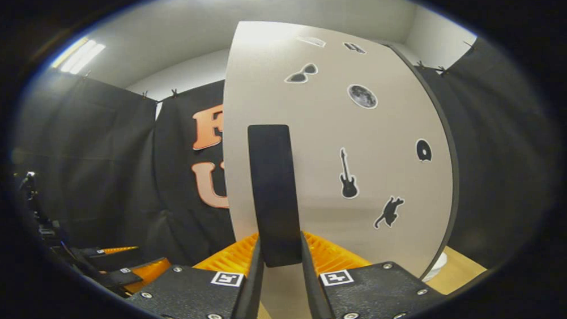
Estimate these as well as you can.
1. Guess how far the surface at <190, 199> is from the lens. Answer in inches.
22.9 in.
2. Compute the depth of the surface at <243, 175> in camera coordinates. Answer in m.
0.155 m.
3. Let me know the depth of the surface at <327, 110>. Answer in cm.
18.6 cm.
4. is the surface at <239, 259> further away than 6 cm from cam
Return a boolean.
True
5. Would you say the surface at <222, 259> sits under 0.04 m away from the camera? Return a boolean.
False
